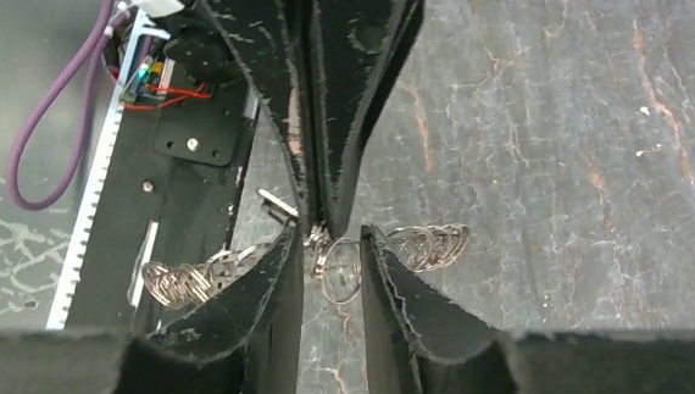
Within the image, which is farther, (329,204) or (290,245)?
(329,204)

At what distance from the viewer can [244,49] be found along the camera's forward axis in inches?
4.67

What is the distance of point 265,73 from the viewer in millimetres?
124

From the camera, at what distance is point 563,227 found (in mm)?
503

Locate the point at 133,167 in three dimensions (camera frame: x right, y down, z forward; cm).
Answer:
(-18.6, -2.6, 45.2)

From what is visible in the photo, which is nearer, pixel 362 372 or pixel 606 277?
pixel 362 372

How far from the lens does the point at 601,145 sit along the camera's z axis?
524 millimetres

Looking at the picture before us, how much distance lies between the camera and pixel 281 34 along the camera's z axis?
11.3cm

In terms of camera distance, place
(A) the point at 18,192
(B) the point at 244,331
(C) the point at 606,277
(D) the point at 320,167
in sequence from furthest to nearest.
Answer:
(C) the point at 606,277, (A) the point at 18,192, (D) the point at 320,167, (B) the point at 244,331

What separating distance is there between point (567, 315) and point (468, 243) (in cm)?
11.2

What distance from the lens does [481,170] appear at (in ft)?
1.65

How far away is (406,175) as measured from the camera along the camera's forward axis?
49.1 cm

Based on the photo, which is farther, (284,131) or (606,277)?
(606,277)

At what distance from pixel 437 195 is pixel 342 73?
383 mm

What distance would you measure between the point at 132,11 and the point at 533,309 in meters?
0.46

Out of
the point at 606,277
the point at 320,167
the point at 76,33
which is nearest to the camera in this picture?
the point at 320,167

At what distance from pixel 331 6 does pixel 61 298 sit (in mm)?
418

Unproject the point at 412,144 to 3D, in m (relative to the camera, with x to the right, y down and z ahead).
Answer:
(0.061, -0.050, 0.497)

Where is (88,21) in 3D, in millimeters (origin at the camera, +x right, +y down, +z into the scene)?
(-238, -161, 471)

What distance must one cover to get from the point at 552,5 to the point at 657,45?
12.0 cm

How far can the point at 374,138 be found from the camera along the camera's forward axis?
0.49 m

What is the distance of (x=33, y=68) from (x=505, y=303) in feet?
1.55

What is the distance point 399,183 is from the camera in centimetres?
48.8
